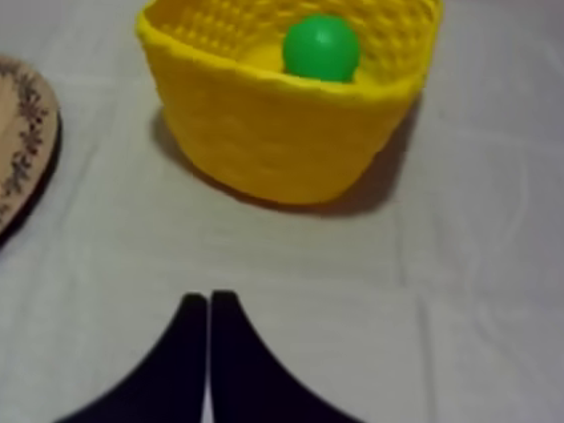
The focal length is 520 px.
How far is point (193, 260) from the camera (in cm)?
30.9
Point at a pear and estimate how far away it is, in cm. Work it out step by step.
Location: (319, 49)
Endpoints: (282, 47), (358, 47)
Size in the image = 358 - 282 = 76 px
Real size: about 5.8 cm
Distance = focal length * real size / size in the image = 520 * 5.8 / 76 = 39.7 cm
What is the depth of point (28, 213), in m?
0.328
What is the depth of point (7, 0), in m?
0.549
